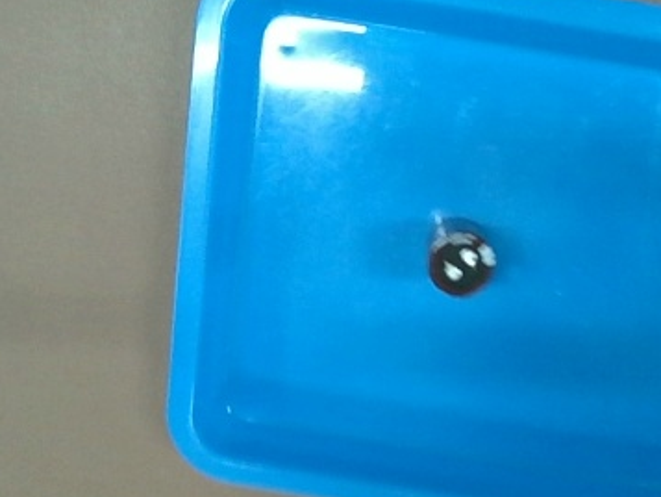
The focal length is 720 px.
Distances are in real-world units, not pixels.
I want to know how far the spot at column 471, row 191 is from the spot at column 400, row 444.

0.145 m

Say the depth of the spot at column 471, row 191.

0.364 m

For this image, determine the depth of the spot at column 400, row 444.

0.394 m

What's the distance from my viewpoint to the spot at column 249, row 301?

0.388 m

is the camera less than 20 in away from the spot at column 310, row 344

yes

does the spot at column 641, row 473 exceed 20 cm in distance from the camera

yes

